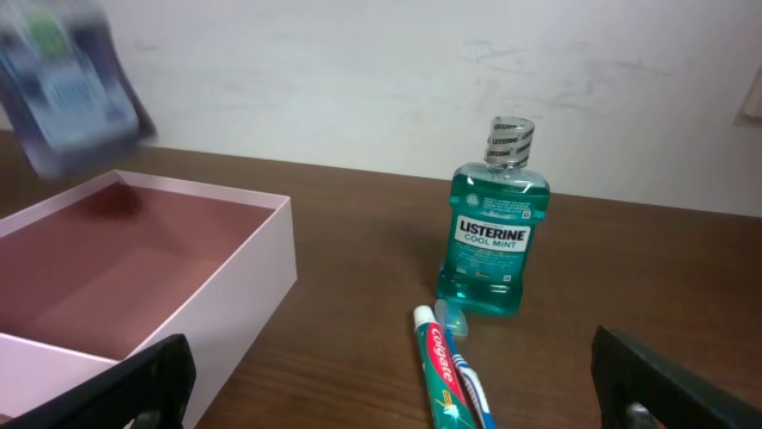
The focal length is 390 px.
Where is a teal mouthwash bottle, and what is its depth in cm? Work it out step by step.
Location: (501, 192)
Edge pixels: (452, 207), (539, 222)
Size in the image = √((539 − 452)² + (222 − 207)²) = 88 px
Real size ≈ 6.9 cm
Distance from the camera = focal length × real size ÷ size in the image = 390 × 6.9 ÷ 88 = 30.6 cm
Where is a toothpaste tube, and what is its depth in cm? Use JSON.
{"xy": [448, 392], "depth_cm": 26.2}
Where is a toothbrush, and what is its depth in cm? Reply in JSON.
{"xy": [467, 373], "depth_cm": 28.0}
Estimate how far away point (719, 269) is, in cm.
43.7
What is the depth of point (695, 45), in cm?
47.6
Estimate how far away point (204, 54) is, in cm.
61.2
